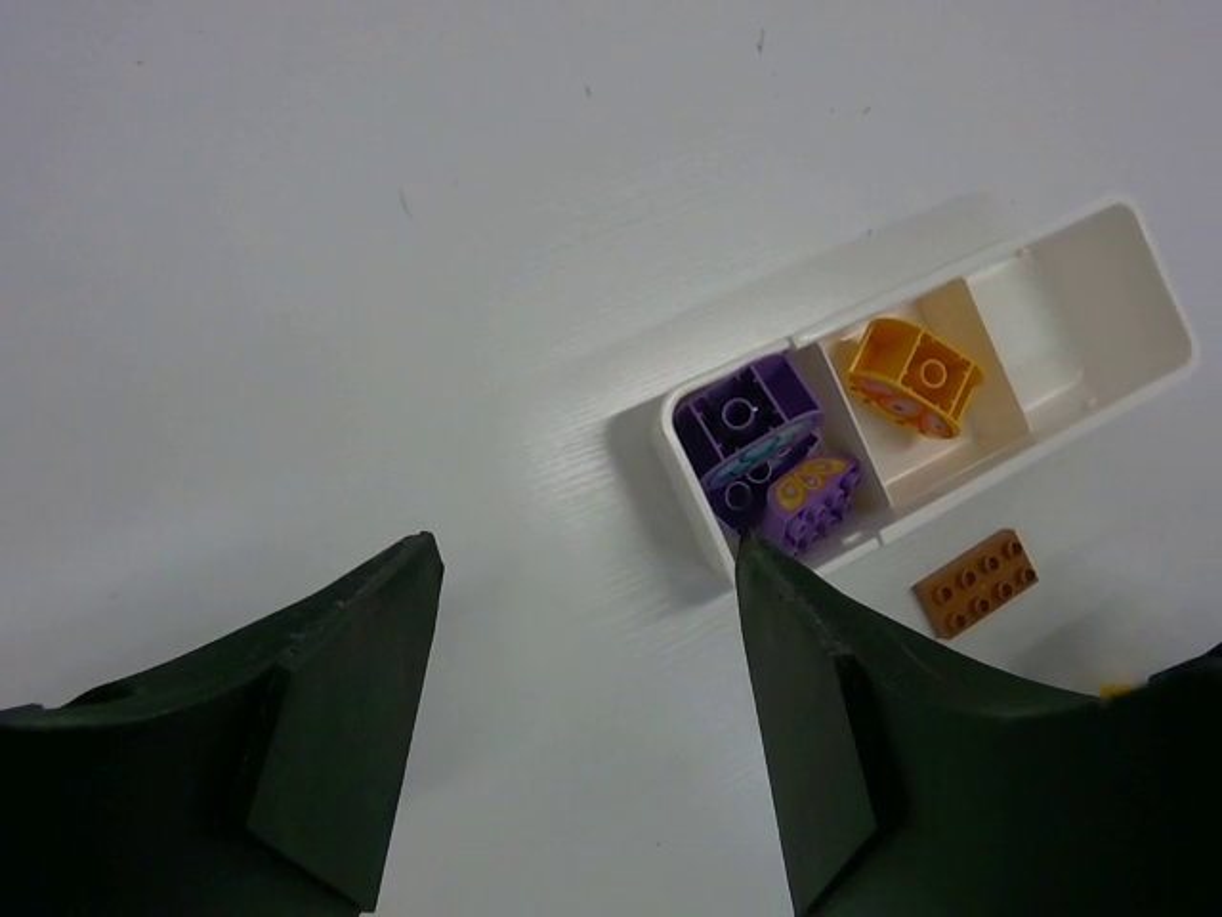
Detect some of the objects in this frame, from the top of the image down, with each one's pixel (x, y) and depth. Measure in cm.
1. white divided tray: [1077, 321]; 41.0 cm
2. yellow toy block: [909, 375]; 35.3 cm
3. purple toy block: [757, 415]; 31.3 cm
4. purple toy block: [802, 505]; 32.4 cm
5. brown toy brick: [990, 575]; 39.2 cm

